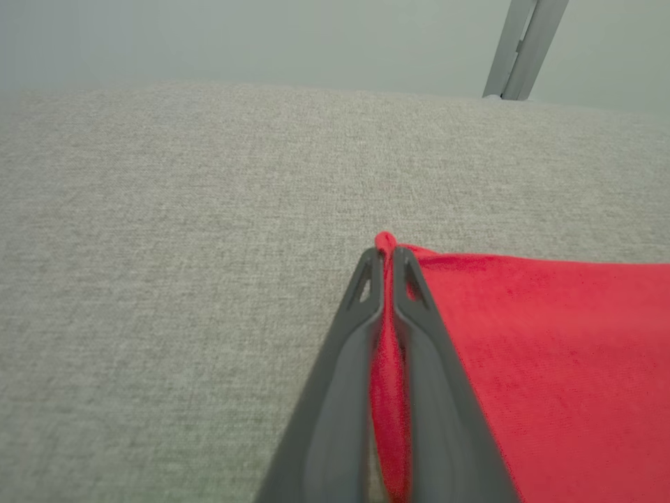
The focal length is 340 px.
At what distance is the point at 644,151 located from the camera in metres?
0.17

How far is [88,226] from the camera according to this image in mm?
142

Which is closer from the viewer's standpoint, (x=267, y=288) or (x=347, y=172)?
(x=267, y=288)

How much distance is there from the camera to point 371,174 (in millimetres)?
159

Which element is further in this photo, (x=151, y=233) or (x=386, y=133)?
(x=386, y=133)

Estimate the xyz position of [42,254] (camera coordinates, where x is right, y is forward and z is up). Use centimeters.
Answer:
(-10.6, 13.3, -0.1)

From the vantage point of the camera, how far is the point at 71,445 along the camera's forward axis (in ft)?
0.30

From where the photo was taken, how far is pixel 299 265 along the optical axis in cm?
12.5

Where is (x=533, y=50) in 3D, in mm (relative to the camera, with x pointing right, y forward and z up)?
(288, 442, 293)

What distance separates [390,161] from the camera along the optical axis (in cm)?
16.6

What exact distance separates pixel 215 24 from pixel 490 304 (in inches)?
19.56

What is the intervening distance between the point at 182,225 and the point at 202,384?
0.216 ft

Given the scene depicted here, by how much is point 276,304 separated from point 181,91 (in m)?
0.18

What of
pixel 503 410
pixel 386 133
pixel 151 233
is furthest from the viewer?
pixel 386 133

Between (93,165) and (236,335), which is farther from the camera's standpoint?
(93,165)

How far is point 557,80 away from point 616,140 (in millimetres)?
388

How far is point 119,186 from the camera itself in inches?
6.17

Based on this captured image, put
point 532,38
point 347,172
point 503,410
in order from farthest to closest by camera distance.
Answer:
point 532,38
point 347,172
point 503,410

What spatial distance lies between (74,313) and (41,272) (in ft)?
0.09

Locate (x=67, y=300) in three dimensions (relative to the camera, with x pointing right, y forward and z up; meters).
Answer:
(-0.088, 0.120, -0.016)

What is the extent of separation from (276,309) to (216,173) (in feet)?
0.26

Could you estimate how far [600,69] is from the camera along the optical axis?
449 mm

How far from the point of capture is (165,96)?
0.22 meters
